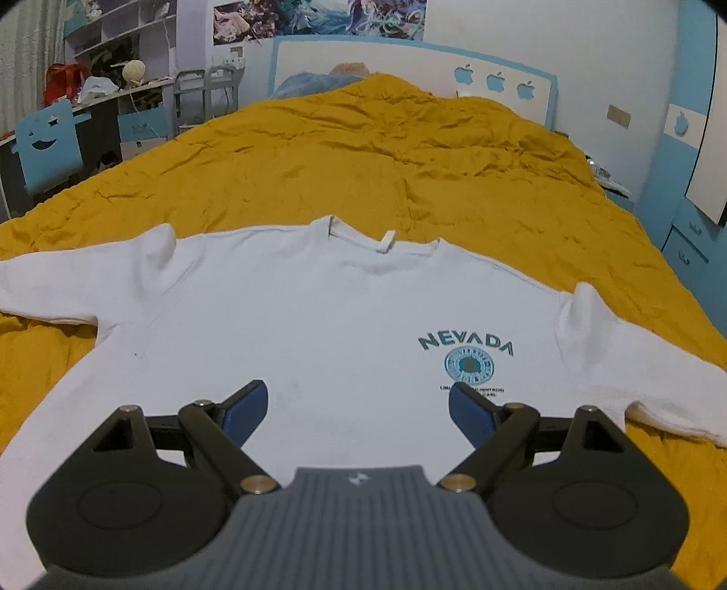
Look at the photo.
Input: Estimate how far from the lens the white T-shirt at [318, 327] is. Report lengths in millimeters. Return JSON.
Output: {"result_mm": 311}
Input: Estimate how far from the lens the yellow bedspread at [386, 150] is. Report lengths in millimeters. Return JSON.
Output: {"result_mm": 874}
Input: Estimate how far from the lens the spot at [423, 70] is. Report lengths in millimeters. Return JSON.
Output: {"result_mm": 1372}
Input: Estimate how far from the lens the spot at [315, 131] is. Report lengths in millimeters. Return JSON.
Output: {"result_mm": 983}
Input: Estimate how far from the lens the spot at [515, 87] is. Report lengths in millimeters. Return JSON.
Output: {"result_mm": 1317}
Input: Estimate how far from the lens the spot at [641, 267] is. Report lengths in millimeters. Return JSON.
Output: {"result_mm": 498}
